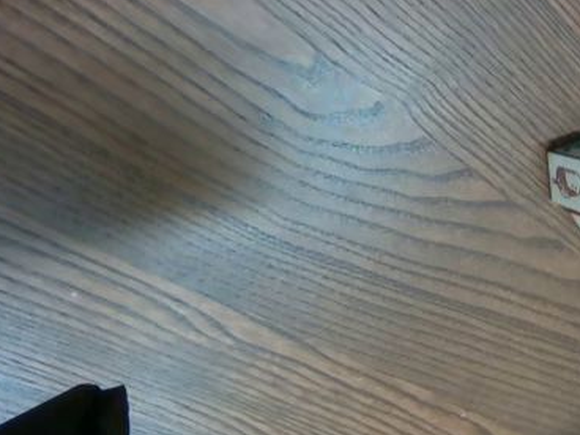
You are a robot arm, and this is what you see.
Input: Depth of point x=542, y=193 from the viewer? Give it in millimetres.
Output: 272 mm
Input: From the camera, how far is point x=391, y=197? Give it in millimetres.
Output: 253 mm
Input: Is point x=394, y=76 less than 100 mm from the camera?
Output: No
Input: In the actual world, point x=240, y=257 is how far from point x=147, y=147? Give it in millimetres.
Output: 64 mm
